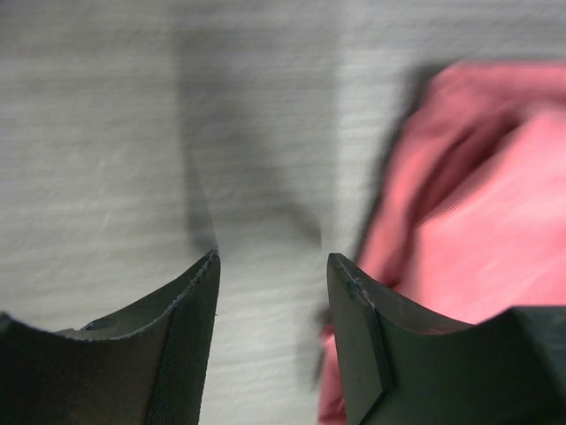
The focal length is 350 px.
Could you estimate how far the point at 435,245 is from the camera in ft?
0.523

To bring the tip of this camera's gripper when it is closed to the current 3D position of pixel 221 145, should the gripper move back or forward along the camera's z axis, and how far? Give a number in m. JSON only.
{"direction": "back", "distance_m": 0.020}

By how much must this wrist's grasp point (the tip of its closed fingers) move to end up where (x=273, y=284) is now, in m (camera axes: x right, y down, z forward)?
(-0.002, 0.015, 0.017)

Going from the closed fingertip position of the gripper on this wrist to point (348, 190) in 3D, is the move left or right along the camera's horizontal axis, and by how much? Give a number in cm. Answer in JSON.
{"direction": "right", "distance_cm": 3.1}

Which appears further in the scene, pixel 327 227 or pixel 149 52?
pixel 327 227

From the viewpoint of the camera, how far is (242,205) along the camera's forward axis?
143 mm

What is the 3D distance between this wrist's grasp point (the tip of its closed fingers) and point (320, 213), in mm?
27

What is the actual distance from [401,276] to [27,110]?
164 mm

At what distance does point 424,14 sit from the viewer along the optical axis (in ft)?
0.391

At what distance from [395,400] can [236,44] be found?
0.110m

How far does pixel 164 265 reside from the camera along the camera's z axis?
150 mm

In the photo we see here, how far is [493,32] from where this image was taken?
0.126 meters

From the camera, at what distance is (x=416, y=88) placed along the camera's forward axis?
0.131 m

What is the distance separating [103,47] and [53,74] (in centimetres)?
1.8

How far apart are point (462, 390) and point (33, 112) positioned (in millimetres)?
138

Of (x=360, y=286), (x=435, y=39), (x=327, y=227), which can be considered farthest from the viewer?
(x=327, y=227)

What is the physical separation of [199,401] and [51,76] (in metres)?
0.113

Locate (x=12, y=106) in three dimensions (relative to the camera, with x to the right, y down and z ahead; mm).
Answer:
(-87, -35, 111)

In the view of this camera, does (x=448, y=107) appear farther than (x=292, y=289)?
No

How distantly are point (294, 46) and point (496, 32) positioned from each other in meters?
0.076

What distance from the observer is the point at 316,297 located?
6.89 inches

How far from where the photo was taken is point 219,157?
131mm

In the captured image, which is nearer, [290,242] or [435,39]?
[435,39]

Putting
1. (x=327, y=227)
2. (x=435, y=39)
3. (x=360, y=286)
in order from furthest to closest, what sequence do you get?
(x=327, y=227), (x=435, y=39), (x=360, y=286)

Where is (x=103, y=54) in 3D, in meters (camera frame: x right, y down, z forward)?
(-0.057, -0.050, 0.108)

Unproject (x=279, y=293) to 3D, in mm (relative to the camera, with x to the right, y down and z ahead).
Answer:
(-2, 38, 169)

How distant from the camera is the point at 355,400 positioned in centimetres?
9.9
